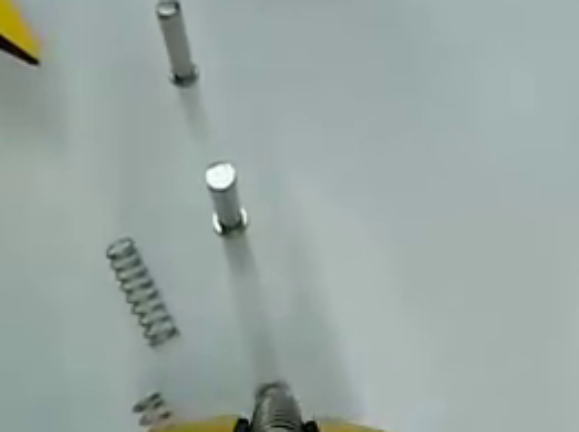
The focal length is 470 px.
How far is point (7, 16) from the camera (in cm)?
19.2
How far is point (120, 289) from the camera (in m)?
0.219
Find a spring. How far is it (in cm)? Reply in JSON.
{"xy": [131, 275], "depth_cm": 21.8}
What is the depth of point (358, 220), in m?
0.233
